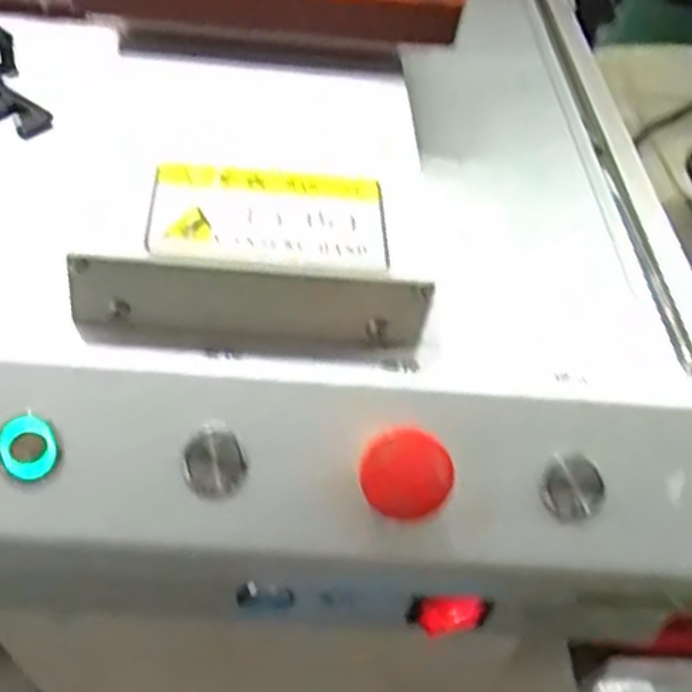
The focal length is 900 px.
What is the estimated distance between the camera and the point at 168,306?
295mm

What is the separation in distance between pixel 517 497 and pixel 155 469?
0.397 feet

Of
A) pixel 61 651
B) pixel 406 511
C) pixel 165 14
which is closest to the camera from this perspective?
pixel 406 511

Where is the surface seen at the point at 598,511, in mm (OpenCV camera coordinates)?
(85, 56, 313)

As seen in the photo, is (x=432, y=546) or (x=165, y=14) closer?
(x=432, y=546)

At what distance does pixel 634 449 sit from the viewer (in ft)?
1.025

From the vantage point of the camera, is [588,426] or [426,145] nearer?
[588,426]

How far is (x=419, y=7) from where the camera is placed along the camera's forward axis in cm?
36.0

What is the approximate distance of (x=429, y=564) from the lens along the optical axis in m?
0.302

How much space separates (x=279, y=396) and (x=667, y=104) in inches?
21.58

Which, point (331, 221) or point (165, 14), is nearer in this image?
point (331, 221)

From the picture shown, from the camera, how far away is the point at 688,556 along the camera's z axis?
31.4 centimetres

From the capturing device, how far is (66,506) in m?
0.285

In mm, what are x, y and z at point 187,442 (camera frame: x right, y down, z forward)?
(-52, 31, 291)

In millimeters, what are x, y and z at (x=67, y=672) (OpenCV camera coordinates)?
(-165, 194, 521)

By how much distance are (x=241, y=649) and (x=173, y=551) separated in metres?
0.276

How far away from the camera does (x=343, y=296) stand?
29.8cm

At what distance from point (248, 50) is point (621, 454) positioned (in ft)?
0.715

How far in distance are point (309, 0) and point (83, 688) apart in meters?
0.410

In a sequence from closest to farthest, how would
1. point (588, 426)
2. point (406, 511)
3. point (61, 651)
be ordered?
1. point (406, 511)
2. point (588, 426)
3. point (61, 651)

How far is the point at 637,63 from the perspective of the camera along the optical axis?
75.5 centimetres

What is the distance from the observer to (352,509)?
29.6cm

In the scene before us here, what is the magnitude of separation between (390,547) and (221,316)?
94mm
